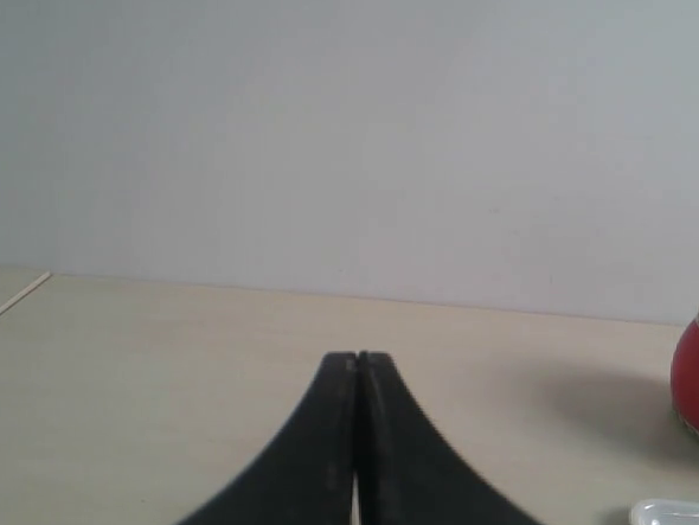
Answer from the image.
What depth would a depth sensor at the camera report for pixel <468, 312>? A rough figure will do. 0.70 metres
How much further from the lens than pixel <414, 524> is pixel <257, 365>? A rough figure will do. 0.49 metres
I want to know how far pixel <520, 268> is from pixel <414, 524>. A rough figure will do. 0.65 metres
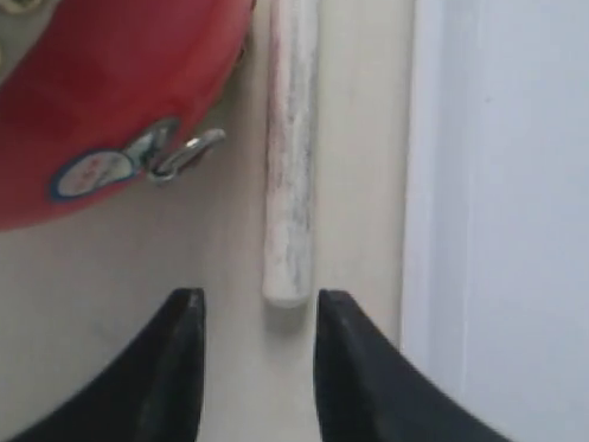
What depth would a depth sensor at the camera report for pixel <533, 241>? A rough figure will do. 0.16 metres
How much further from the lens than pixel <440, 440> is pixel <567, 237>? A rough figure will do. 0.09 metres
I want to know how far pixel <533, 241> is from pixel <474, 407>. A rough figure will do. 0.05 metres
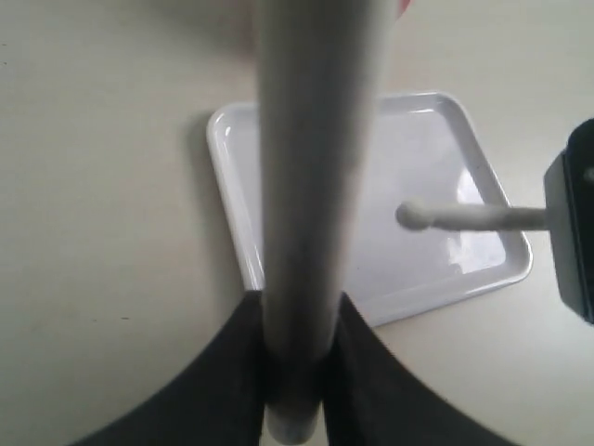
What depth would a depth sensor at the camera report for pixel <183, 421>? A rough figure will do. 0.06 metres
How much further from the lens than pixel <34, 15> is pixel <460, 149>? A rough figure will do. 0.08 metres
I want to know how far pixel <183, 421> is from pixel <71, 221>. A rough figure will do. 0.27 metres
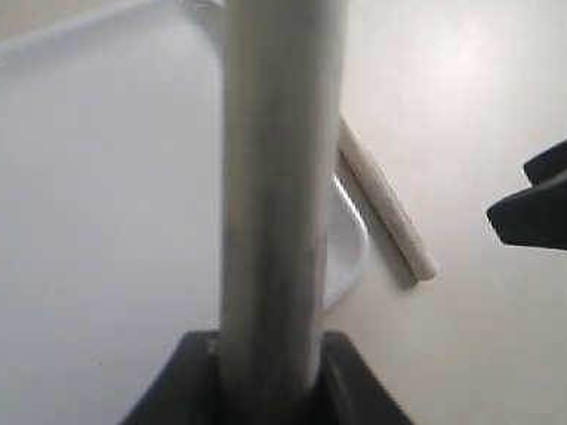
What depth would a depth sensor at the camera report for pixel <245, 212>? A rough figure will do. 0.08 metres
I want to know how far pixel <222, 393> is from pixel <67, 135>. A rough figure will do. 0.28 metres
